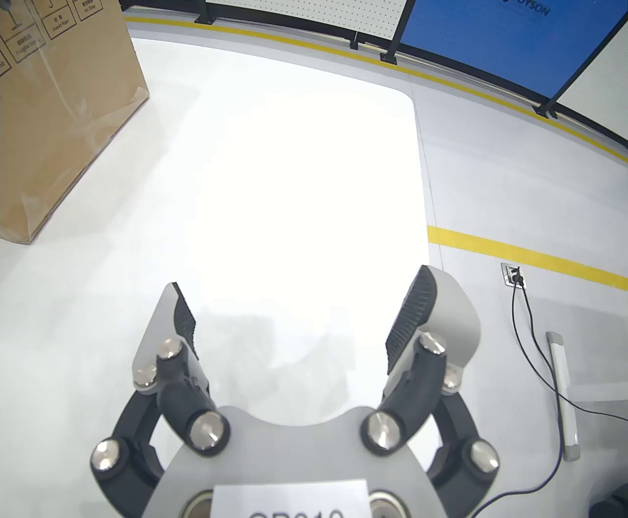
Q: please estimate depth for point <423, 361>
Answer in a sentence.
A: Point <423, 361> sits about 2.8 inches away.
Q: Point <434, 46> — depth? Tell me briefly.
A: Approximately 71.1 inches.
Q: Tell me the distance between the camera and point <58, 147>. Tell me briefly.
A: Maybe 7.8 inches.
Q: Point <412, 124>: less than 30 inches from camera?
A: yep
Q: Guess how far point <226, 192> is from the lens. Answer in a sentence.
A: It's roughly 9.6 inches from the lens.
